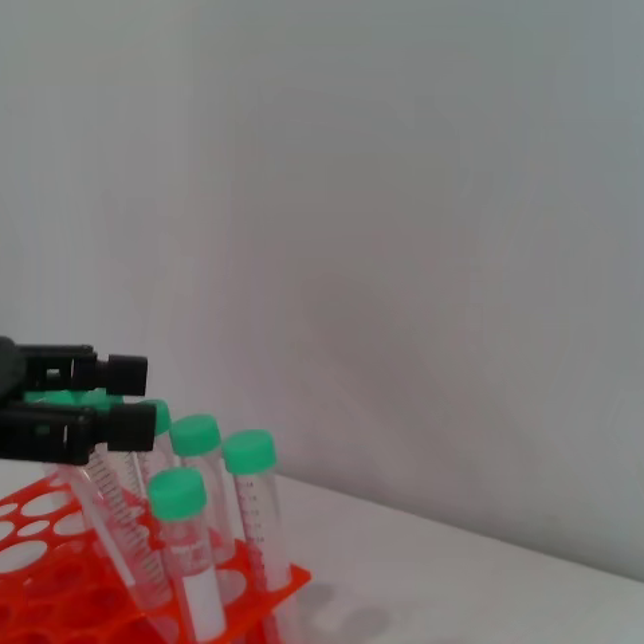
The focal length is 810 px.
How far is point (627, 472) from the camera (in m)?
0.417
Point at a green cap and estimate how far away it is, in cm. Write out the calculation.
Location: (176, 490)
Edges: (149, 499), (204, 488)
Span in pixels = sqrt((204 - 149)**2 + (499 - 488)**2) = 56 px
True span ~ 2.2 cm
Depth = focal length * true span / span in pixels = 810 * 2.2 / 56 = 31.8 cm
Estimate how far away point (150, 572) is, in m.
0.376
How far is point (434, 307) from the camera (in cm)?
45.2
